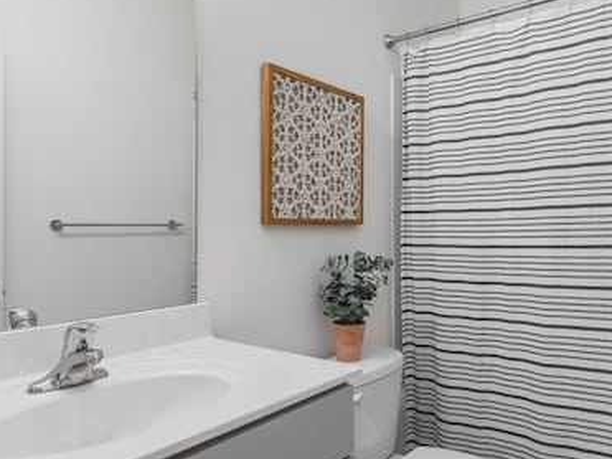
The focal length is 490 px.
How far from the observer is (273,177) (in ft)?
4.79

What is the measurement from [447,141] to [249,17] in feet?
2.75

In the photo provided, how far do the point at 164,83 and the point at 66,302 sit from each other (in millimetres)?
562

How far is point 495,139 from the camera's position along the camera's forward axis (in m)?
1.68

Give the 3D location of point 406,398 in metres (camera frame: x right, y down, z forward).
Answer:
(0.42, 0.69, 1.94)

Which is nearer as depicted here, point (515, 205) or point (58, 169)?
point (58, 169)

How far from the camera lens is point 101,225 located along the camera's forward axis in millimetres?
1156

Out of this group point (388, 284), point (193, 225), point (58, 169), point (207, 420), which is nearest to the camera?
point (207, 420)

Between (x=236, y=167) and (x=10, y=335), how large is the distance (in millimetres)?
660

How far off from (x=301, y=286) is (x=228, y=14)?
32.4 inches

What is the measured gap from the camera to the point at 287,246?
1538mm

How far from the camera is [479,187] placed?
1720 millimetres

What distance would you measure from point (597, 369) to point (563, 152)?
70 centimetres

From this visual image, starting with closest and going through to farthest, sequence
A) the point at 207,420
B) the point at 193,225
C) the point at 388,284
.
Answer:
the point at 207,420, the point at 193,225, the point at 388,284

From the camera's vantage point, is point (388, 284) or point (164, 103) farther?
point (388, 284)

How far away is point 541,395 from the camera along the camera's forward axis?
5.11ft

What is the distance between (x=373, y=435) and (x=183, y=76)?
1.15m

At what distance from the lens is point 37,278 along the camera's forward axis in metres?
1.05

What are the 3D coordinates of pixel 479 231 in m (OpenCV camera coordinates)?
(0.64, 0.01, 1.72)

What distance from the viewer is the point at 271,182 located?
1.45 metres

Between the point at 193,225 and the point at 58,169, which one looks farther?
the point at 193,225

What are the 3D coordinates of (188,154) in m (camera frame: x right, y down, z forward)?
(-0.29, -0.19, 1.30)

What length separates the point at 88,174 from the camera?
3.74 ft
